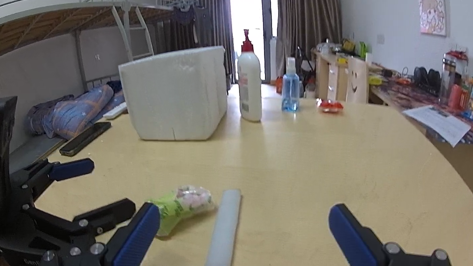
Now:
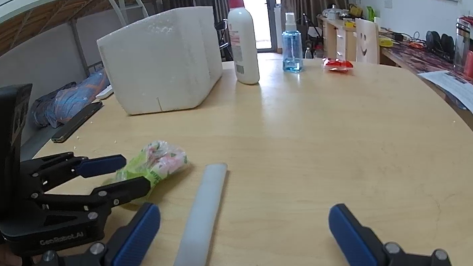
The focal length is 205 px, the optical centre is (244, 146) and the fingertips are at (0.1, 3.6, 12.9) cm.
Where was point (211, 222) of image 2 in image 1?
[232, 234]
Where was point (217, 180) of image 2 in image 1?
[234, 202]
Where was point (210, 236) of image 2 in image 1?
[232, 245]
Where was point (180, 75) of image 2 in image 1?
[195, 110]
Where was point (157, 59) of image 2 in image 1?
[176, 94]
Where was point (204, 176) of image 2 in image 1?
[222, 199]
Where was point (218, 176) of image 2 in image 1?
[234, 200]
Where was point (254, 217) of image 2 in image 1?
[266, 231]
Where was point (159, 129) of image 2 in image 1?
[173, 156]
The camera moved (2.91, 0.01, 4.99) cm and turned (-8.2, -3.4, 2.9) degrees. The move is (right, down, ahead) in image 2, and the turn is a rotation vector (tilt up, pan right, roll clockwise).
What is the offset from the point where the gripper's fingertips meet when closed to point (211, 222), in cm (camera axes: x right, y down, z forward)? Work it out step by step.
In image 1: (232, 234)
Lens distortion: small
With the camera's turn undone = (232, 234) rotated by (8.2, 3.4, -2.9) degrees = (248, 201)
Parallax in x = 248 - 211 = 37 px
Pixels from centre = 248 - 244 = 4 px
Depth = (focal length × move right - pixels from centre × move ahead) / parallax = (205 × 2.91 - 4 × 4.99) / 37 = (596.55 - 19.96) / 37 = 576.59 / 37 = 15.6 cm
Right of the camera ≈ -2.6 cm
Down from the camera ≈ 6.1 cm
From the fingertips = (right, down, depth) - fingertips = (-2.6, 6.1, 15.6) - (0.1, 3.6, 12.9) = (-2.7, 2.5, 2.7) cm
Would closing now pinch that exact spot? no
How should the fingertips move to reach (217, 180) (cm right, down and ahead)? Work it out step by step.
In image 1: (234, 202)
Lens distortion: small
With the camera's turn undone = (234, 202) rotated by (8.2, 3.4, -2.9) degrees = (248, 172)
Parallax in x = 248 - 217 = 31 px
Pixels from centre = 248 - 244 = 4 px
Depth = (focal length × move right - pixels from centre × move ahead) / parallax = (205 × 2.91 - 4 × 4.99) / 31 = (596.55 - 19.96) / 31 = 576.59 / 31 = 18.6 cm
Right of the camera = (x - centre x) × depth / focal length = (217 - 244) × 18.6 / 205 = -2.4 cm
Down from the camera = (y - centre y) × depth / focal length = (180 - 146) × 18.6 / 205 = 3.1 cm
From the fingertips = (right, down, depth) - fingertips = (-2.4, 3.1, 18.6) - (0.1, 3.6, 12.9) = (-2.5, -0.5, 5.7) cm
Would closing now pinch that exact spot? no
